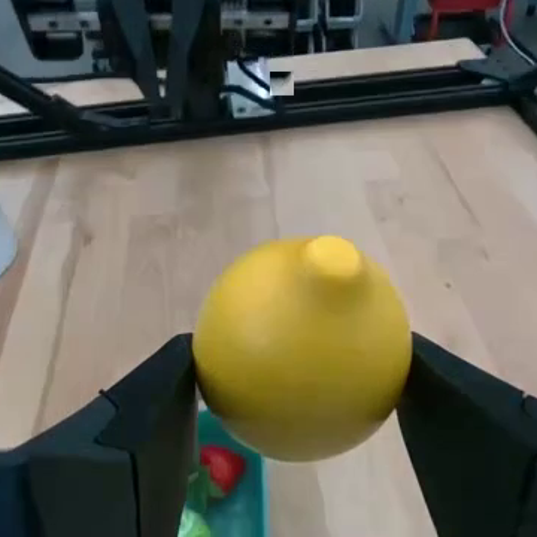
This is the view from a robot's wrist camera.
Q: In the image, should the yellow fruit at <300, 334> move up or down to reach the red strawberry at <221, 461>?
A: down
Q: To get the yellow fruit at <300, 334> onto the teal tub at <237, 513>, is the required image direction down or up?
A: down
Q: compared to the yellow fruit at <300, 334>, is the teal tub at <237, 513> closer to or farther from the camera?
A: farther
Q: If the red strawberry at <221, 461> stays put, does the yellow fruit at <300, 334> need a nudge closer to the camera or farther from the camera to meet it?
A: farther
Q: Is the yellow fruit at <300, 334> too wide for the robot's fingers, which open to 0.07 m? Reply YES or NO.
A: NO
